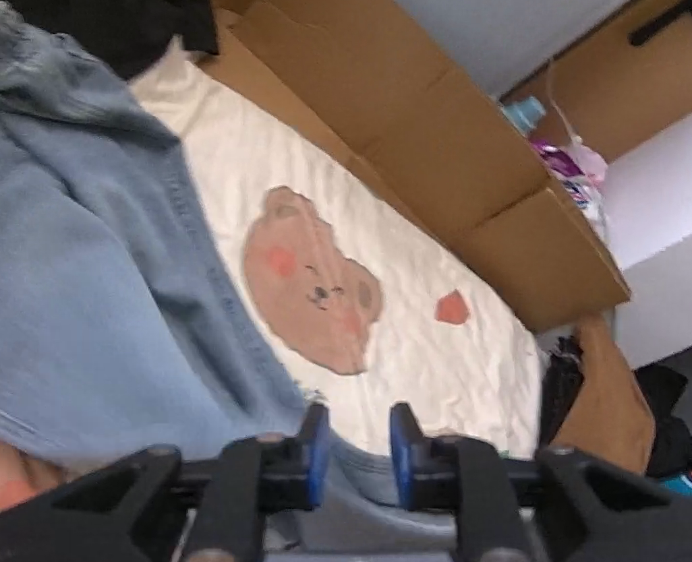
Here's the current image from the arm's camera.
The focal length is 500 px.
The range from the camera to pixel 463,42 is 26.2 inches.
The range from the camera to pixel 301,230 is 23.8 inches.
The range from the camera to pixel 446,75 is 26.6 inches.
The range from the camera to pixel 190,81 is 22.7 inches.
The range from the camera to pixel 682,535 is 2.1 inches.
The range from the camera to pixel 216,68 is 25.4 inches.
